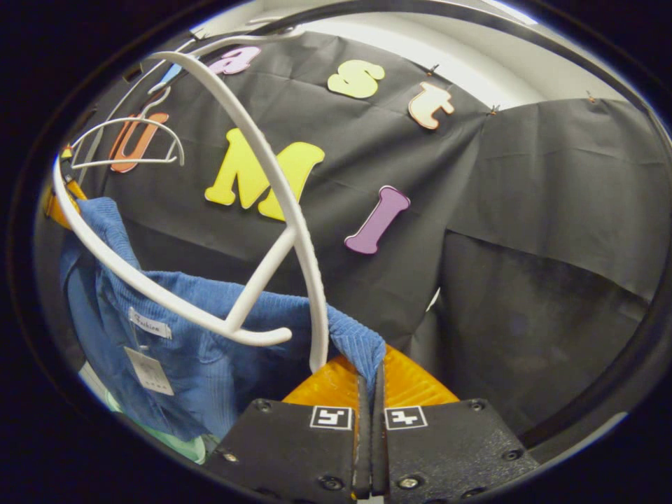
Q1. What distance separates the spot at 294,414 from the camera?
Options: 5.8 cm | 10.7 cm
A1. 5.8 cm

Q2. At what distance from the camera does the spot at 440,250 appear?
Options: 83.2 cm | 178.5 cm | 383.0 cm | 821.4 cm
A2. 83.2 cm

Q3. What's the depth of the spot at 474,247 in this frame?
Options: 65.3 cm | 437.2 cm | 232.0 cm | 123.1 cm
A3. 65.3 cm

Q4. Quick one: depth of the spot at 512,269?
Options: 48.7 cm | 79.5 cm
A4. 48.7 cm

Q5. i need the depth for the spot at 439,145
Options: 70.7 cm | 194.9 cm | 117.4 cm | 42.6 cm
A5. 70.7 cm

